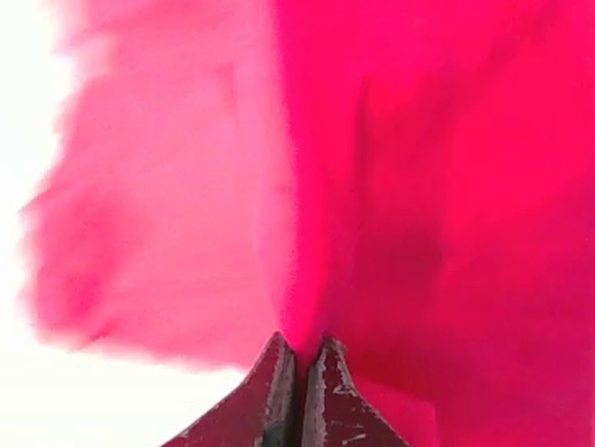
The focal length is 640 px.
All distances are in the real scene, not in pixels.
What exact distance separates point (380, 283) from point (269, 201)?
0.07m

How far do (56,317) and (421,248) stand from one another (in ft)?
0.76

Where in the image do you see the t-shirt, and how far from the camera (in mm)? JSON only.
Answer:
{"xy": [452, 173], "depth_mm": 249}

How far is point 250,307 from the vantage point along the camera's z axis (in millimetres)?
299

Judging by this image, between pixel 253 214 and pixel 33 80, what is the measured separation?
190 millimetres

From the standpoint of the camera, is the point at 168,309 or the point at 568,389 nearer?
the point at 568,389

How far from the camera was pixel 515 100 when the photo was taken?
23.9 cm

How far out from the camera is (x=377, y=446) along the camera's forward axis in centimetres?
8.1

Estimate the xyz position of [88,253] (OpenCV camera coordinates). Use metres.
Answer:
(-0.115, 0.017, 0.358)

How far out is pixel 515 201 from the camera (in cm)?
23.6

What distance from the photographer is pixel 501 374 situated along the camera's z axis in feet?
0.76

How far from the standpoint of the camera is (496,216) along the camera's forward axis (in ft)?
0.78

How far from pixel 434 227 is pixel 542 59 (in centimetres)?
7.3

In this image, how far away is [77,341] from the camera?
1.193 feet

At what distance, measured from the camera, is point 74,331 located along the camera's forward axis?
36.5 centimetres

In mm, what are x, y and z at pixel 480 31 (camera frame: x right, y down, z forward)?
(70, -72, 244)

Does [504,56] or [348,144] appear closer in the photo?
[504,56]
